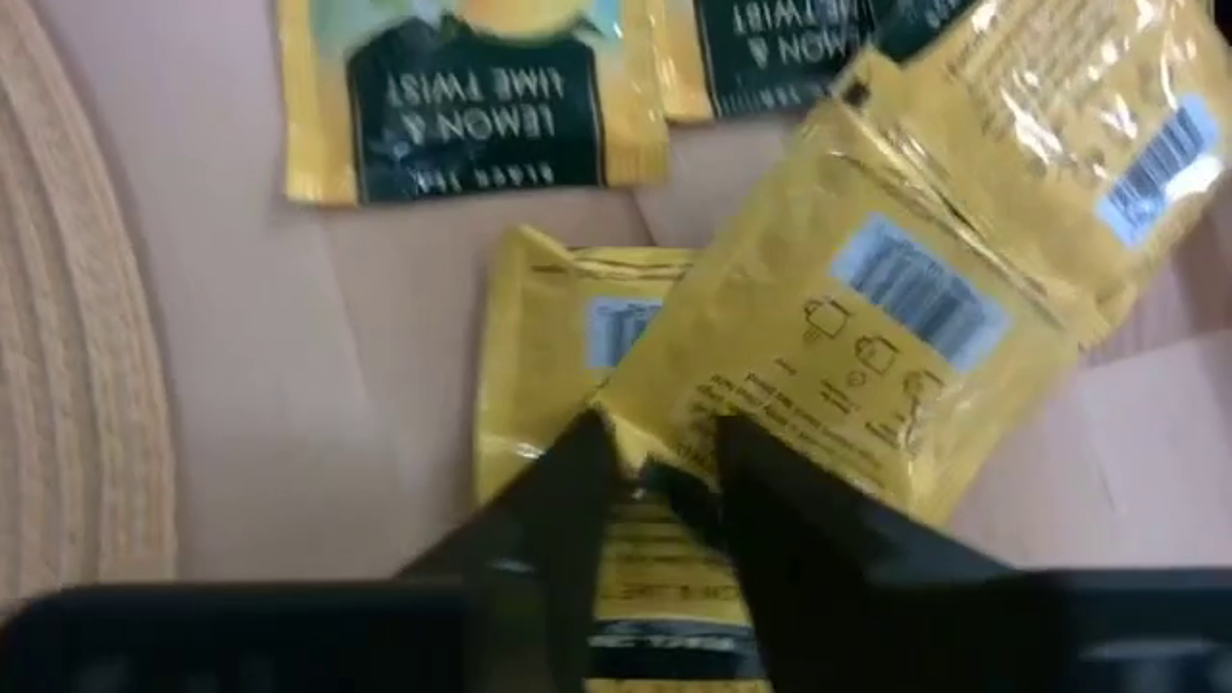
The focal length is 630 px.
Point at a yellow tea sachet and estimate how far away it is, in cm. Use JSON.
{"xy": [849, 326], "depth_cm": 8.9}
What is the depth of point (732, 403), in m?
0.090
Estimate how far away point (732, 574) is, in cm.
8.9
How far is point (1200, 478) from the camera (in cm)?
11.9
